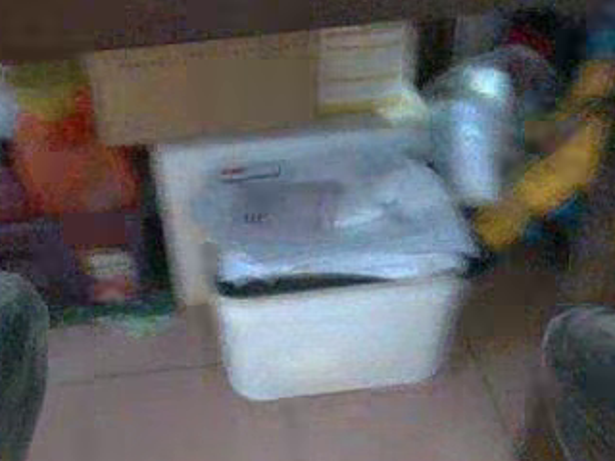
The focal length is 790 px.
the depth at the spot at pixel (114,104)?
1.009 m
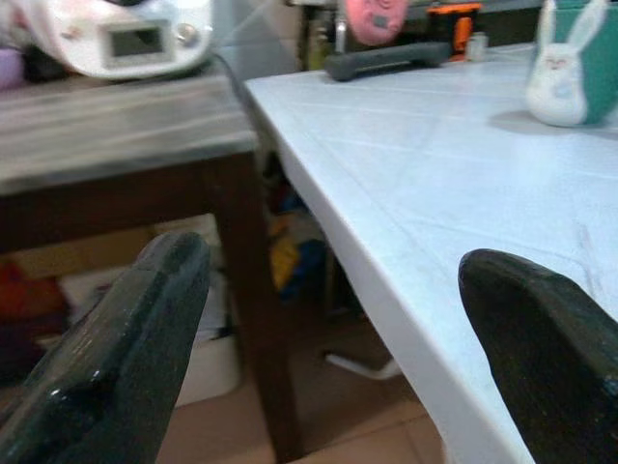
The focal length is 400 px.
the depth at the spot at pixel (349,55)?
0.617 m
